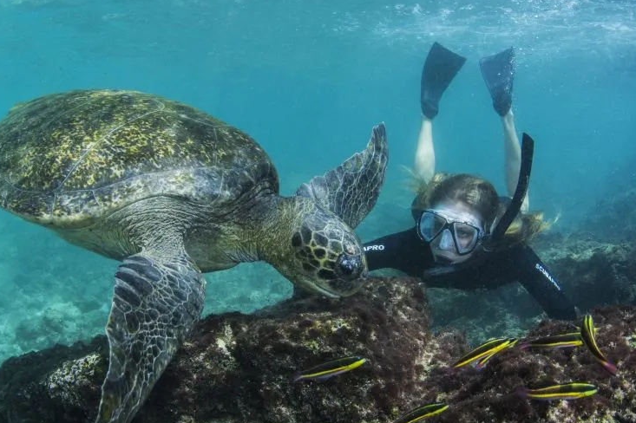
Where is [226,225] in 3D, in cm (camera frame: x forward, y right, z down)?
(399, -85, 13)

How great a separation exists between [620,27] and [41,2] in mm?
34411

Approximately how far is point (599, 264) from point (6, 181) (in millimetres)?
9071

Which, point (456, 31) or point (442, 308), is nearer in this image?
point (442, 308)

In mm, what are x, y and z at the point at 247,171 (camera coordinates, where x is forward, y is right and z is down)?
(4011, -658, -373)

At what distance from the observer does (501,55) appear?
39.1 ft

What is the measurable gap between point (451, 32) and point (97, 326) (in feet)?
97.7

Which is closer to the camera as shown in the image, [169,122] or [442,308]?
[169,122]

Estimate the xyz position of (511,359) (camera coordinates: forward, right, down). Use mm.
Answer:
(2231, 970, 746)

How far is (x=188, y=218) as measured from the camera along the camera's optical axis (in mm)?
3869

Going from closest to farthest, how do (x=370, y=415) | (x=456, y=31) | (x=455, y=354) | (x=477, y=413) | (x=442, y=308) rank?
(x=477, y=413) < (x=370, y=415) < (x=455, y=354) < (x=442, y=308) < (x=456, y=31)

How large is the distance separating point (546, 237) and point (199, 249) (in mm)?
13033

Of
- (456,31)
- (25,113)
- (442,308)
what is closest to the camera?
(25,113)

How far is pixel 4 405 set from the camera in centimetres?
358

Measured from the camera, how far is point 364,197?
4691mm

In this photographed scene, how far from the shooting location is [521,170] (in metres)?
4.47

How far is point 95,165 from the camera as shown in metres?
3.77

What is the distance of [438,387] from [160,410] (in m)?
1.70

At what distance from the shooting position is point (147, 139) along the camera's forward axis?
12.9 ft

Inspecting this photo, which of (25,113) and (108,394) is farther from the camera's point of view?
(25,113)

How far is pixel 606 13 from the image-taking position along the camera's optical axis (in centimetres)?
2444

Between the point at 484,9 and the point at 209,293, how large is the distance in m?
22.9

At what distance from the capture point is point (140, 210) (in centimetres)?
369
